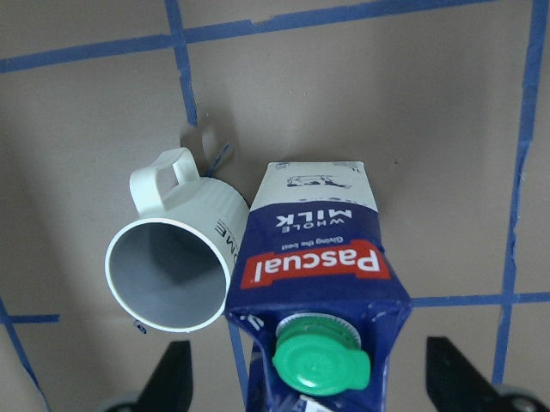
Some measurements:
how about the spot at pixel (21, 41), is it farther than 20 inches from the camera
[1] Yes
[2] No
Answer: 2
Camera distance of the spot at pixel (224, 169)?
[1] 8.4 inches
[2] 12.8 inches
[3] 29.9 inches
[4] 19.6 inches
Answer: 2
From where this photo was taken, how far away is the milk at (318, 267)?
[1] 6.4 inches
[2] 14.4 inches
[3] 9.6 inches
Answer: 1
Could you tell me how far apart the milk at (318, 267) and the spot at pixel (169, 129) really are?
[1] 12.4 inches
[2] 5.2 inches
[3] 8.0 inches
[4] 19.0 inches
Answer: 3
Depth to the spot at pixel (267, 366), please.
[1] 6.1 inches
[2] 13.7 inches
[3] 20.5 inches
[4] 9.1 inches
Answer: 1
